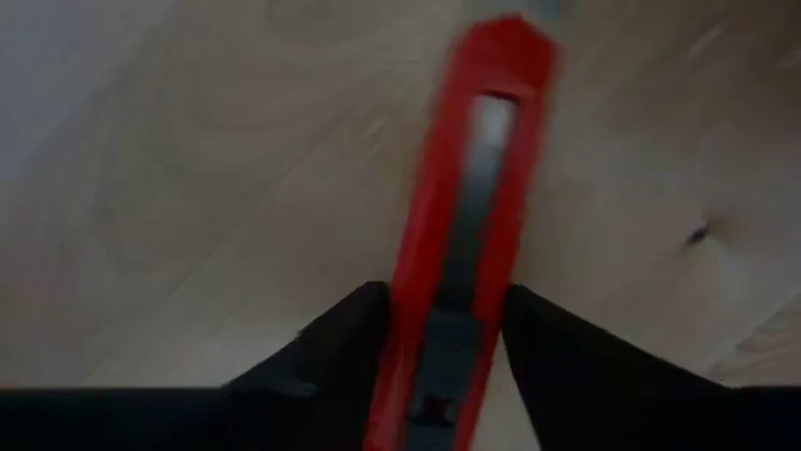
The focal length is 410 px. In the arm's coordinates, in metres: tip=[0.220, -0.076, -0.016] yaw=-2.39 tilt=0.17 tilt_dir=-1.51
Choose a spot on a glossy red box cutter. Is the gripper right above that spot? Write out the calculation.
Glossy red box cutter: pixel (471, 226)
Where the gripper would land: (440, 299)
Offset right in the picture ≈ 0.003 m
Offset up in the picture ≈ 0.023 m
Picture right, in the arm's axes = (cos(yaw), sin(yaw)) = (cos(-2.39), sin(-2.39)) = (-0.731, -0.683)
Picture up, in the arm's axes = (-sin(yaw), cos(yaw)) = (0.683, -0.731)
Move = offset right * picture right + offset up * picture up = 0.003 * (-0.731, -0.683) + 0.023 * (0.683, -0.731) = (0.014, -0.019) m
Goal = tip + move = (0.220, -0.076) + (0.014, -0.019) = (0.234, -0.095) m
Length of the move = sqrt(0.014^2 + (-0.019)^2) = 0.024 m
Lined up (within 0.02 m)? 0.024 >= 0.02, so no
